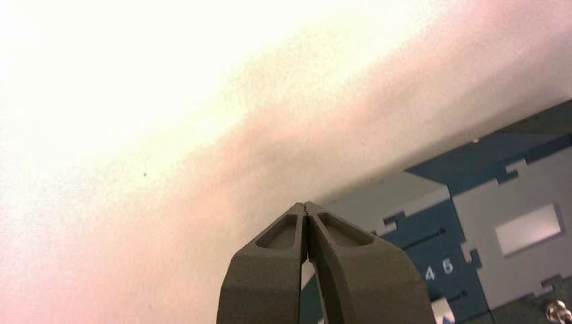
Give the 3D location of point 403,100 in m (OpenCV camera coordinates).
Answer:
(0.117, -0.061, 0.289)

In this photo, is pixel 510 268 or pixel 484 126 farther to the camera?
pixel 484 126

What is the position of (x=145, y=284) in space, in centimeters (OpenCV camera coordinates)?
(-14.4, 12.6, 29.9)

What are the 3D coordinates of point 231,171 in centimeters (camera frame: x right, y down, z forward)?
(-5.3, 0.9, 28.9)

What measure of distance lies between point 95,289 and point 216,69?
0.255 m

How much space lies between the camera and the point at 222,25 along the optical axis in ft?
0.895

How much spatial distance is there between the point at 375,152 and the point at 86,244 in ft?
1.001

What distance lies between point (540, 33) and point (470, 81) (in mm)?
84

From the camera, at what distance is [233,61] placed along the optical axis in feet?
0.908

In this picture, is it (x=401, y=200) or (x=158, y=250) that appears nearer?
(x=401, y=200)

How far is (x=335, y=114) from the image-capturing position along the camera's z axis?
287 mm

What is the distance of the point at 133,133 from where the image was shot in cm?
28.0

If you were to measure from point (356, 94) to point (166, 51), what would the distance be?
0.610 feet

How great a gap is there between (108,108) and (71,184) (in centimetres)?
8.5

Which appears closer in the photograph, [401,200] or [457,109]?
[401,200]

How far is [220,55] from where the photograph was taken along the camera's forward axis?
0.904 feet

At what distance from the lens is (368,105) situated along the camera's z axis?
287 millimetres

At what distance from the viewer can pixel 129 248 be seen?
0.294m

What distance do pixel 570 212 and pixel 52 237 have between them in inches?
17.97

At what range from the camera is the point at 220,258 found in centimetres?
30.0

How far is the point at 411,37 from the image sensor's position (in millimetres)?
282
